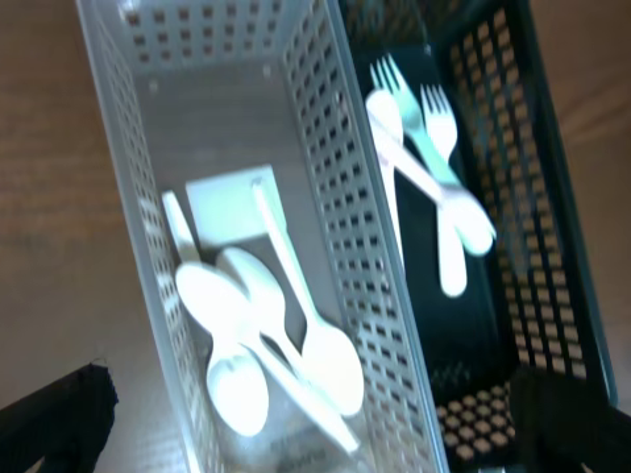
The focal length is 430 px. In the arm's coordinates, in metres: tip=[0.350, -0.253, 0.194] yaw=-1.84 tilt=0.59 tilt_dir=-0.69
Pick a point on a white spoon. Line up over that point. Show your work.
White spoon: at (212, 295)
Spot straight below the gripper: (227, 311)
Offset right in the image ≈ -0.010 m
Offset up in the image ≈ 0.011 m
Image right, in the arm's axes = (cos(yaw), sin(yaw)) = (cos(-1.84), sin(-1.84)) = (-0.266, -0.964)
Image up, in the arm's axes = (-sin(yaw), cos(yaw)) = (0.964, -0.266)
Move = offset right × image right + offset up × image up = -0.010 × (-0.266, -0.964) + 0.011 × (0.964, -0.266) = (0.013, 0.007) m
New position = tip + move = (0.350, -0.253) + (0.013, 0.007) = (0.363, -0.246) m
Distance to move = √(0.013² + 0.007²) = 0.015 m
Lined up before the move (within 0.02 m)? 0.015 < 0.02, so yes
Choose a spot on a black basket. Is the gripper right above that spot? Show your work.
Black basket: at (522, 322)
Spot straight below the gripper: (227, 311)
Offset right in the image ≈ 0.210 m
Offset up in the image ≈ -0.009 m
Image right, in the arm's axes = (cos(yaw), sin(yaw)) = (cos(-1.84), sin(-1.84)) = (-0.266, -0.964)
Image up, in the arm's axes = (-sin(yaw), cos(yaw)) = (0.964, -0.266)
Move = offset right × image right + offset up × image up = 0.210 × (-0.266, -0.964) + (-0.009) × (0.964, -0.266) = (-0.065, -0.200) m
New position = tip + move = (0.350, -0.253) + (-0.065, -0.200) = (0.285, -0.453) m
Distance to move = √((-0.065)² + (-0.200)²) = 0.210 m
Lined up (within 0.02 m)? 0.210 ≥ 0.02, so no
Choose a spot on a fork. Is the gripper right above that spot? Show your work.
Fork: at (387, 78)
Spot straight below the gripper: (227, 311)
Offset right in the image ≈ 0.108 m
Offset up in the image ≈ 0.165 m
Image right, in the arm's axes = (cos(yaw), sin(yaw)) = (cos(-1.84), sin(-1.84)) = (-0.266, -0.964)
Image up, in the arm's axes = (-sin(yaw), cos(yaw)) = (0.964, -0.266)
Move = offset right × image right + offset up × image up = 0.108 × (-0.266, -0.964) + 0.165 × (0.964, -0.266) = (0.130, -0.148) m
New position = tip + move = (0.350, -0.253) + (0.130, -0.148) = (0.480, -0.401) m
Distance to move = √(0.130² + (-0.148)²) = 0.197 m
Lined up (within 0.02 m)? 0.197 ≥ 0.02, so no
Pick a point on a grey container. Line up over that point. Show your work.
Grey container: at (227, 81)
Spot straight below the gripper: (227, 311)
Offset right in the image ≈ -0.004 m
Offset up in the image ≈ 0.158 m
Image right, in the arm's axes = (cos(yaw), sin(yaw)) = (cos(-1.84), sin(-1.84)) = (-0.266, -0.964)
Image up, in the arm's axes = (-sin(yaw), cos(yaw)) = (0.964, -0.266)
Move = offset right × image right + offset up × image up = -0.004 × (-0.266, -0.964) + 0.158 × (0.964, -0.266) = (0.153, -0.038) m
New position = tip + move = (0.350, -0.253) + (0.153, -0.038) = (0.503, -0.291) m
Distance to move = √(0.153² + (-0.038)²) = 0.158 m
Lined up before the move (within 0.02 m)? 0.158 ≥ 0.02, so no
